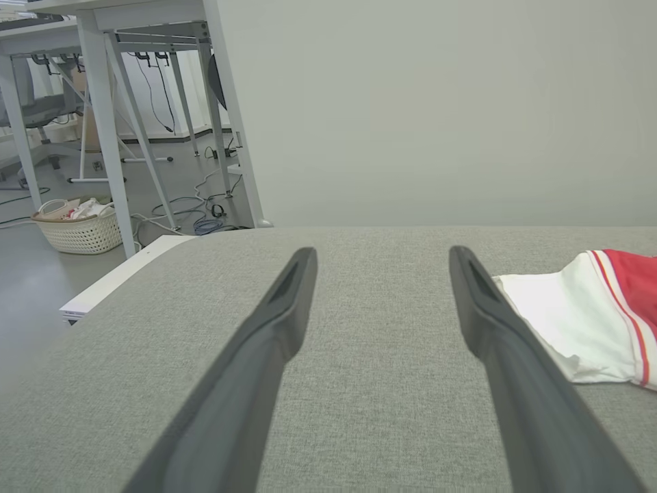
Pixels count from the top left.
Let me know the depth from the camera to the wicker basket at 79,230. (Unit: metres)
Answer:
approximately 1.254 m
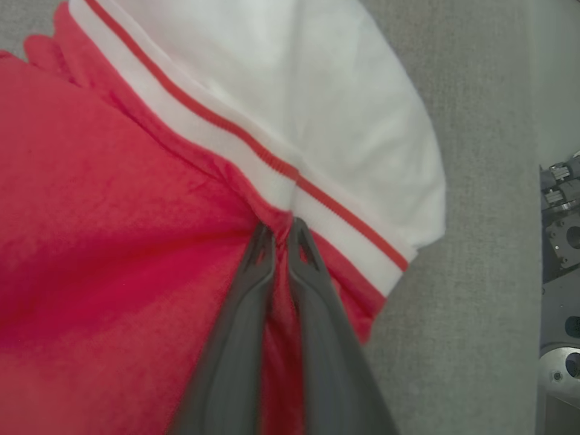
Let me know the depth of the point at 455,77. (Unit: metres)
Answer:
approximately 0.139 m
